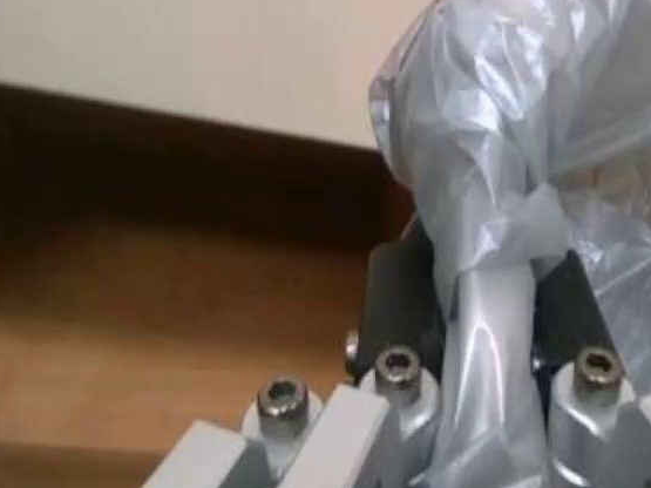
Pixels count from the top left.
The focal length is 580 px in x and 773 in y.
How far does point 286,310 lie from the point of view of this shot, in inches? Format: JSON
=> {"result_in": 20.9}
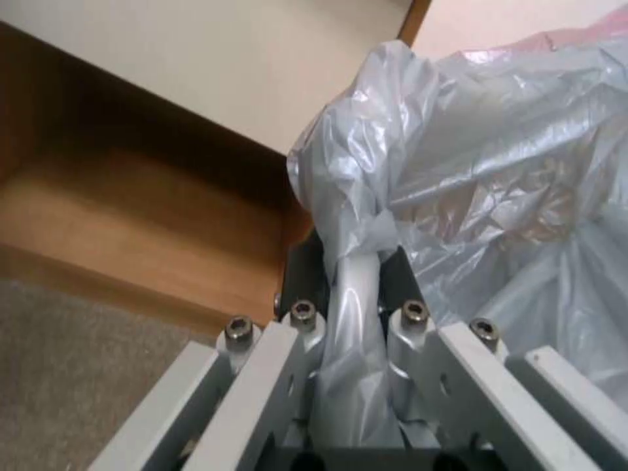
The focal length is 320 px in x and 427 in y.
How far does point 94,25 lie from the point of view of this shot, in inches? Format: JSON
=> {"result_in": 9.6}
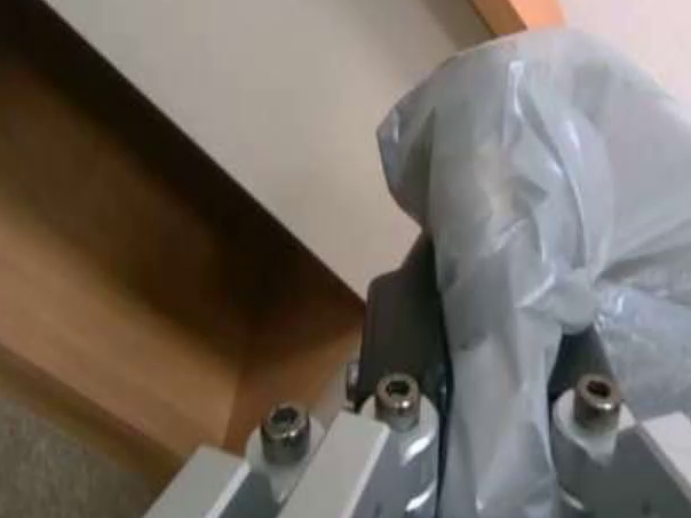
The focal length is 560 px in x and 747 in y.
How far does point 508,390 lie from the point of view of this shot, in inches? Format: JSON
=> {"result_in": 3.8}
